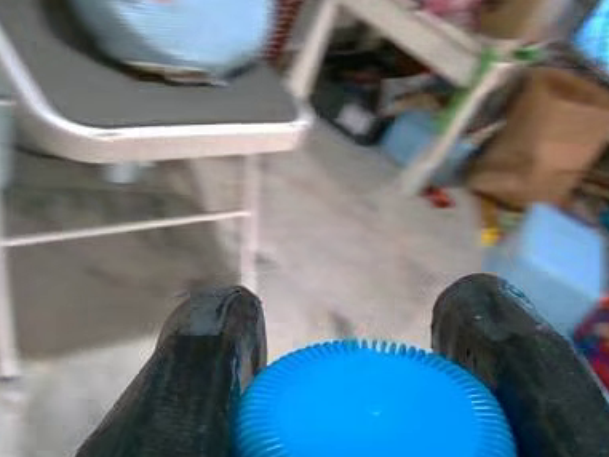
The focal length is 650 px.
Compared with pixel (115, 144), is pixel (333, 417) closer to the camera?
Answer: Yes.
distance camera pixel (478, 350)
Measure in inches. Round it.
Answer: Approximately 3 in.
Nearer to camera: pixel (478, 408), or pixel (122, 149)?
Answer: Pixel (478, 408).
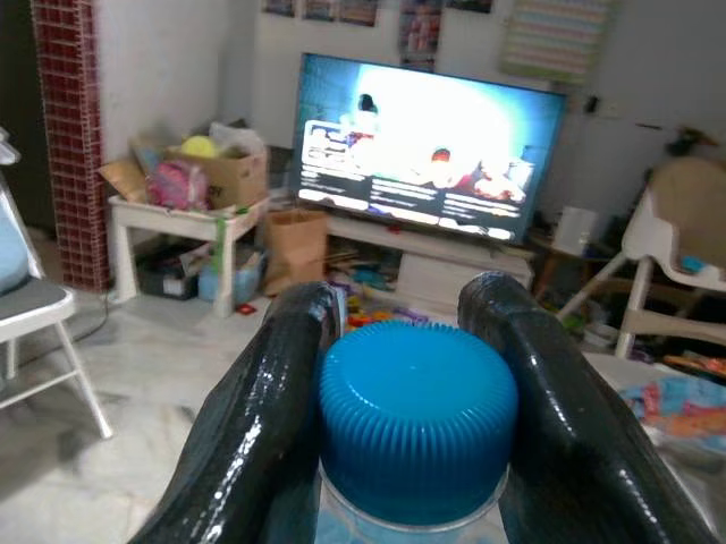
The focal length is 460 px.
distance camera pixel (332, 359)
Measure in inches. Round it.
Answer: Approximately 3 in.
Nearer to camera: pixel (666, 390), or pixel (437, 435)?
Answer: Pixel (437, 435).
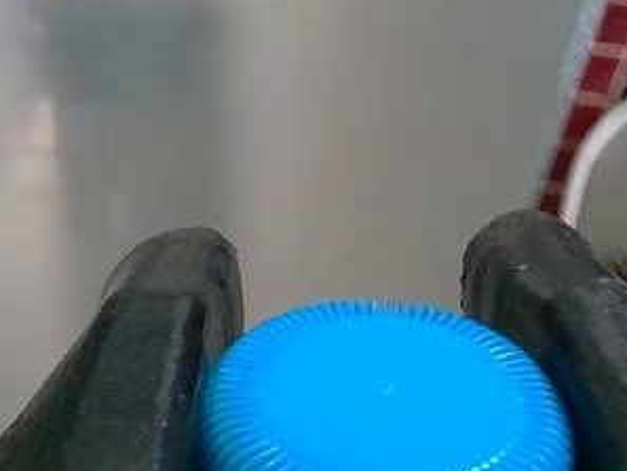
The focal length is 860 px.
distance camera pixel (343, 208)
Measure in inches. Round it.
Answer: Approximately 13 in.
Nearer to camera: pixel (577, 436), or pixel (429, 72)?
Answer: Pixel (577, 436).
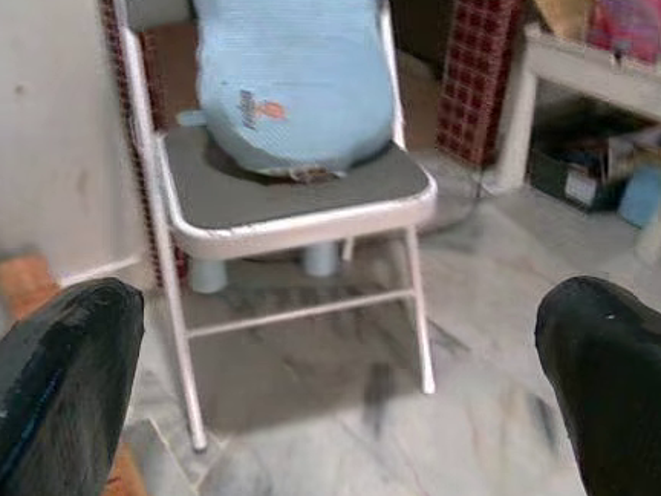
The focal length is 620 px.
distance camera the white folding chair at (291, 196)
Measure in inches. Round it.
Answer: Approximately 34 in.
Nearer to camera: pixel (658, 2), or pixel (81, 26)?
Answer: Pixel (81, 26).
